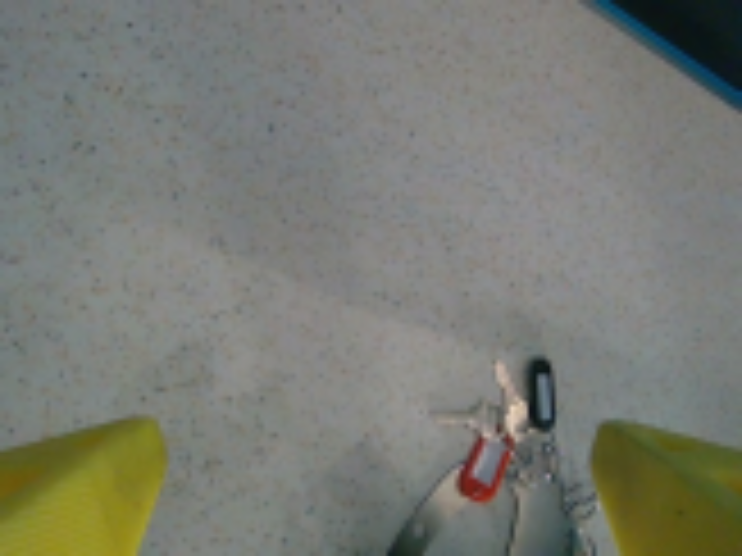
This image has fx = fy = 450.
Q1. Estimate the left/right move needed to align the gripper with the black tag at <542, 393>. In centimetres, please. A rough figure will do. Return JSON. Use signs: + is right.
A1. {"right_cm": 11}

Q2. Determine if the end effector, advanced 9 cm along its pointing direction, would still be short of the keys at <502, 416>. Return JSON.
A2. {"answer": true}

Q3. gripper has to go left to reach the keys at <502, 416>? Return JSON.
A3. {"answer": false}

